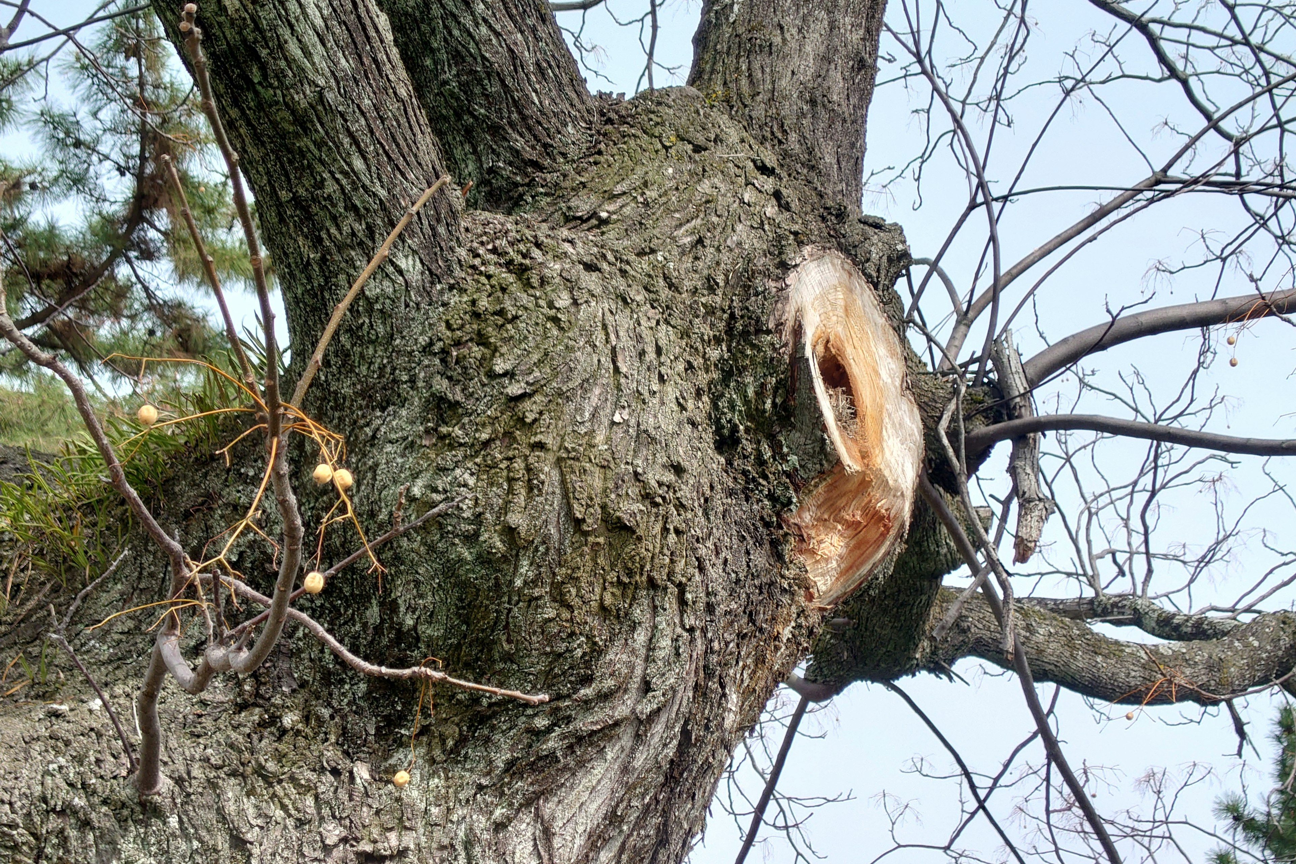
Between the knot on trunk and the thin twig at 373,667, the one that lies farther from the camera is the knot on trunk.
In reality, the thin twig at 373,667 is 0.6 cm wide.
Measured end to end, the knot on trunk is approximately 31.0 cm.
